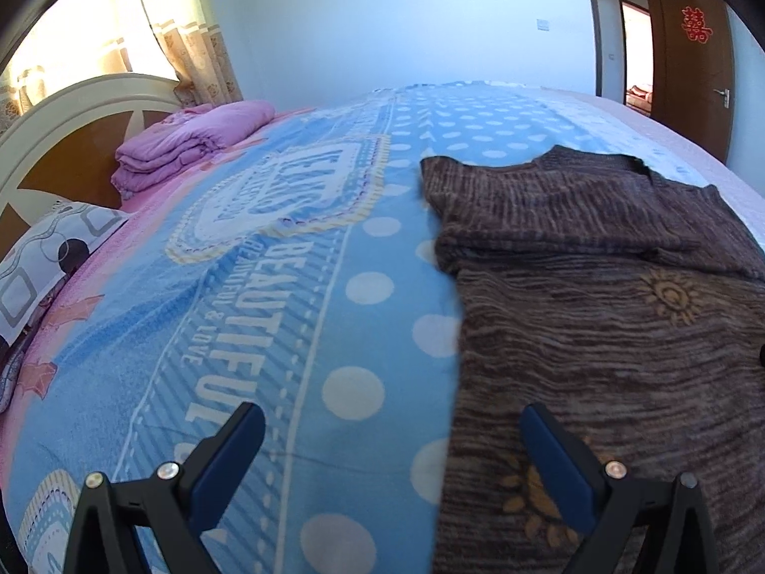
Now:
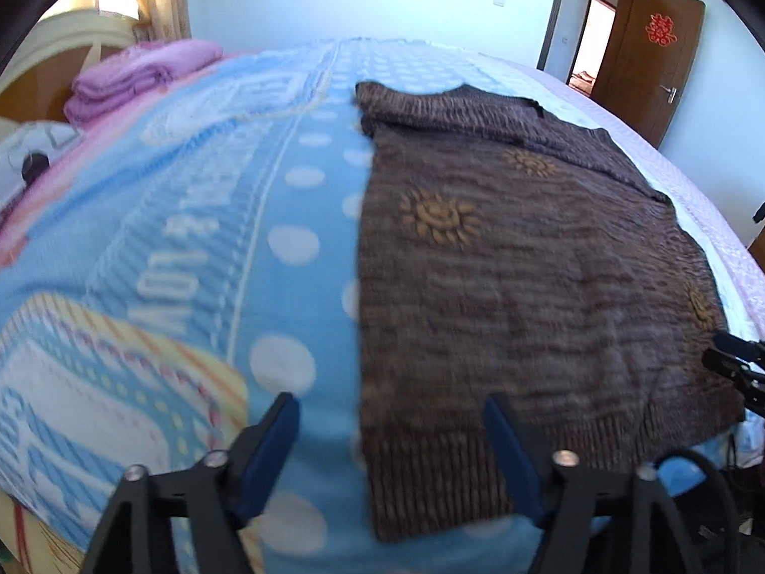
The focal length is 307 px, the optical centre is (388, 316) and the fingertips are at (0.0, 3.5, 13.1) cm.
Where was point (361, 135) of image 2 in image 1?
[436, 271]
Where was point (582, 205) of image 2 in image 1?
[735, 380]
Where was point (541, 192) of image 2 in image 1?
[691, 364]
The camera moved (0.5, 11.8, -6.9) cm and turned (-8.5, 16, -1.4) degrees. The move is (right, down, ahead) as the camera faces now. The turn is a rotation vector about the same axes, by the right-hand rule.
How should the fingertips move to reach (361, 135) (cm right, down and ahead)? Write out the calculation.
Same point in image 1: (436, 271)
Lens distortion: too large to triangulate
Estimated depth ≈ 25.7 cm
Right of the camera ≈ -2.6 cm
Down from the camera ≈ -17.4 cm
From the fingertips = (right, down, depth) − fingertips = (-2.6, -17.4, 25.7) − (0.0, 3.5, 13.1) = (-2.6, -20.9, 12.6) cm
Would the fingertips close on that exact spot? no
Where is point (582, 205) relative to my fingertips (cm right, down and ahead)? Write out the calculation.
Same point in image 1: (735, 380)
Lens distortion: too large to triangulate
Estimated depth ≈ 21.7 cm
Right of the camera ≈ 17.0 cm
Down from the camera ≈ -9.7 cm
From the fingertips = (right, down, depth) − fingertips = (17.0, -9.7, 21.7) − (0.0, 3.5, 13.1) = (17.0, -13.2, 8.6) cm
Would the fingertips close on that exact spot? no
